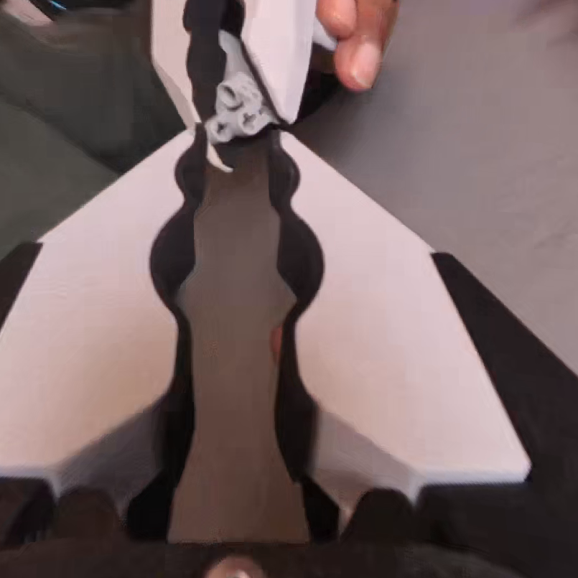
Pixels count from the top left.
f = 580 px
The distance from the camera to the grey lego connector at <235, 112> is 6.1 inches.
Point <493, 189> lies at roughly 8.5 inches from the camera.
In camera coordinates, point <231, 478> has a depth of 9.2 inches.
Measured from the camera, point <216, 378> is 10.9 inches away.
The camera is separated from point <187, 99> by 6.6 inches.
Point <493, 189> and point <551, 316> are 2.3 inches apart.
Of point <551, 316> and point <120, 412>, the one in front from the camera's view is point <120, 412>.
